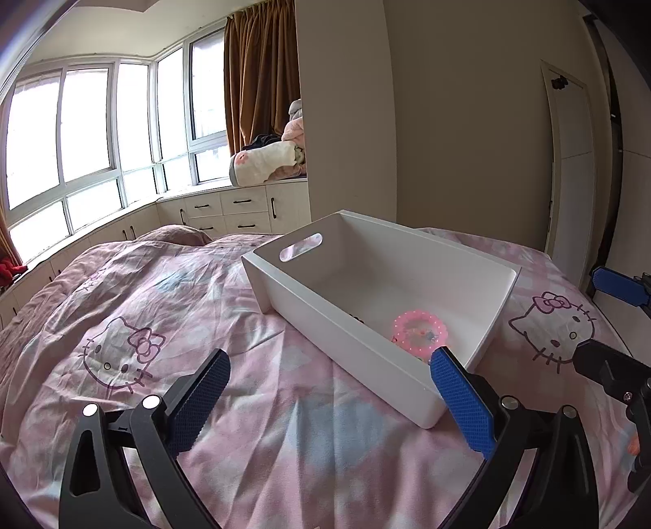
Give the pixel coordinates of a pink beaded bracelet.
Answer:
[421,334]

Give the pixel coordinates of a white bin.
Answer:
(342, 326)

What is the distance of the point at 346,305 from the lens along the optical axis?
357 mm

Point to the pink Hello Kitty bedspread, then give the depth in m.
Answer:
(171,326), 0.328 m

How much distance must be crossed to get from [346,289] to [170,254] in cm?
44.8

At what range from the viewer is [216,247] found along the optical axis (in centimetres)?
56.7

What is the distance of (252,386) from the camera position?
248 mm

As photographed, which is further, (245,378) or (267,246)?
(267,246)

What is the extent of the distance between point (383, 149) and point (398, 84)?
0.331 metres

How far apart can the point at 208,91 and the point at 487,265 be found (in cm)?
257.9

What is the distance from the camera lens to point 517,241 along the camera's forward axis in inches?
39.59

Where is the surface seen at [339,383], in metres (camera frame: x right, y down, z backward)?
(0.012, 0.105, -0.242)

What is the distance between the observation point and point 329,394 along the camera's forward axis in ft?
0.751

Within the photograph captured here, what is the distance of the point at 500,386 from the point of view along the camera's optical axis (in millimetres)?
199

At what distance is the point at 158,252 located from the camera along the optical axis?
0.521m

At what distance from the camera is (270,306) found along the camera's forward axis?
1.224 ft

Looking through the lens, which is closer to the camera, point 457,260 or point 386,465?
point 386,465

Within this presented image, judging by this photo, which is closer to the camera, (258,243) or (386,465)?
(386,465)

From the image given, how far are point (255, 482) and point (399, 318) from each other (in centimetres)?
25.0

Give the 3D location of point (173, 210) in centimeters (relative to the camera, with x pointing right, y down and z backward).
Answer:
(-120.6, -55.0, -162.6)
